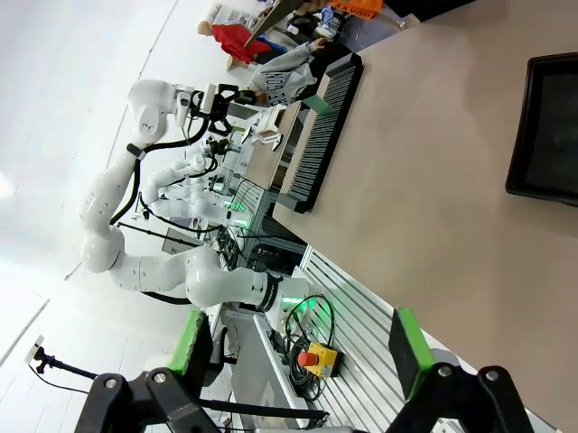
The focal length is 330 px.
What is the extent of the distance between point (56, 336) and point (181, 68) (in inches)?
169.41

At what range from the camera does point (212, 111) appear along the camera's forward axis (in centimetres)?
83.0

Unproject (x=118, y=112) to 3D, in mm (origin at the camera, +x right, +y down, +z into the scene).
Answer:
(-2758, -1787, 4520)

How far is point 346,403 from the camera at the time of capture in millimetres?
701

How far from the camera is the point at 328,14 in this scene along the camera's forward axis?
10.684ft

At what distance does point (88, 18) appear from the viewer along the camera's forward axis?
374.5 centimetres

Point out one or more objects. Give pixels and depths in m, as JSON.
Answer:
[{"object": "tray", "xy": [546, 131], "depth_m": 0.284}]

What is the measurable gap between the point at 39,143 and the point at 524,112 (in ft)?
19.58

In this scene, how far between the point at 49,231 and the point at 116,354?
9.961 ft

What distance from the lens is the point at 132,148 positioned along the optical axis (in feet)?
2.77

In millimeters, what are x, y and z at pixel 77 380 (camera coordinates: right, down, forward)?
(-2057, 1521, 2393)

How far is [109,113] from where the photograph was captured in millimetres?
4467

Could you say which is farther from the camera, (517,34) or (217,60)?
(217,60)

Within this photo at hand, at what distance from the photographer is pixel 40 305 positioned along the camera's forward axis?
3.12 m

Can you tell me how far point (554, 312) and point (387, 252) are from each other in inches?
12.38

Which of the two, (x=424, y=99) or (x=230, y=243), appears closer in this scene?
(x=424, y=99)

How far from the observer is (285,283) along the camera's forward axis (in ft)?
3.39

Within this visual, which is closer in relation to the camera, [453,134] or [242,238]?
[453,134]
